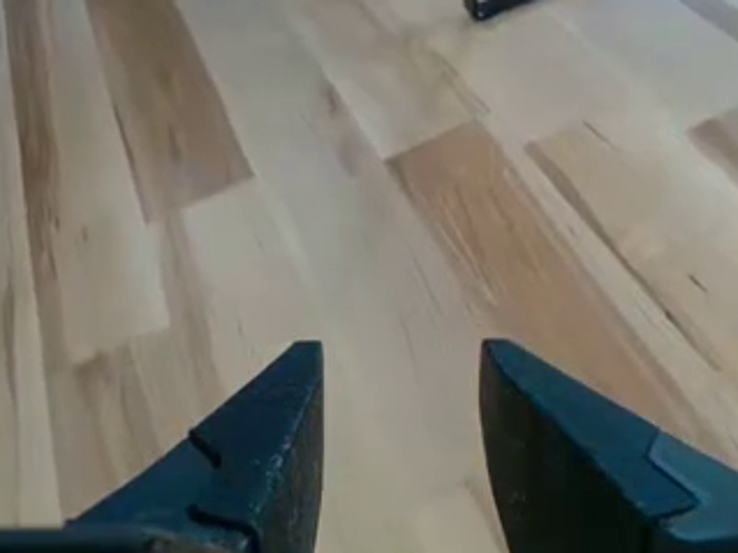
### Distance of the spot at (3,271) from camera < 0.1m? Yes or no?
No

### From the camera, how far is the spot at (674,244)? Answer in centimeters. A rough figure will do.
Around 23cm.

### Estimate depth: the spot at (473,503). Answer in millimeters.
It's about 191mm away.

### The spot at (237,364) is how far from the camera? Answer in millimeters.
Somewhere near 229mm.

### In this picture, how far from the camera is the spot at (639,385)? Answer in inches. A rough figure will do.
8in from the camera.

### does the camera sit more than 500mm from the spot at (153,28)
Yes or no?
No

